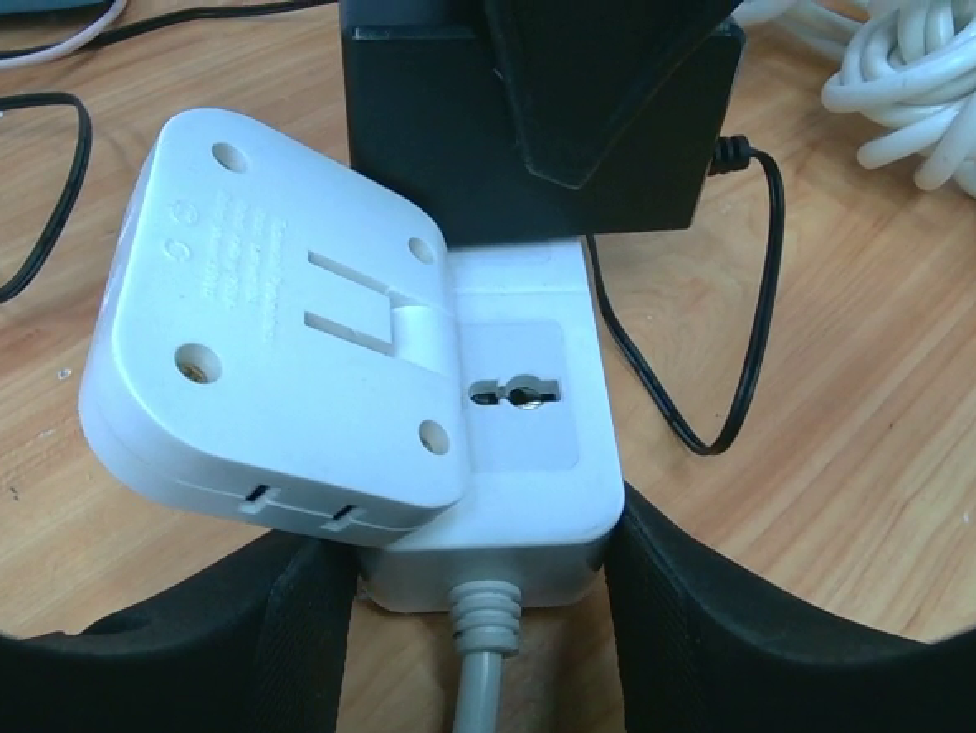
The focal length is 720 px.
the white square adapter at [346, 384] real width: 8 centimetres
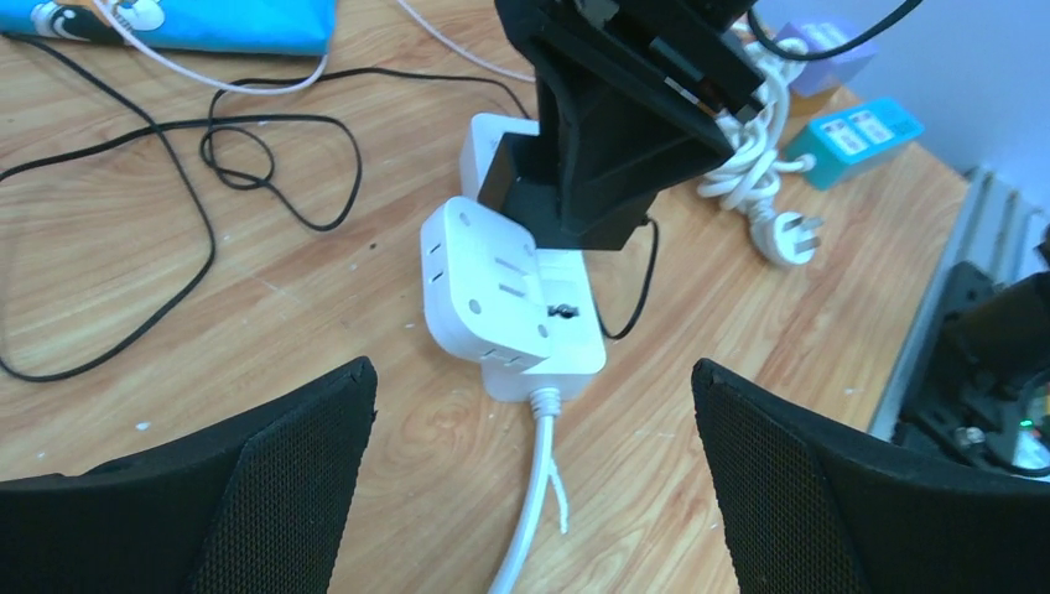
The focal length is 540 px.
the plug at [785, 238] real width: 4 centimetres
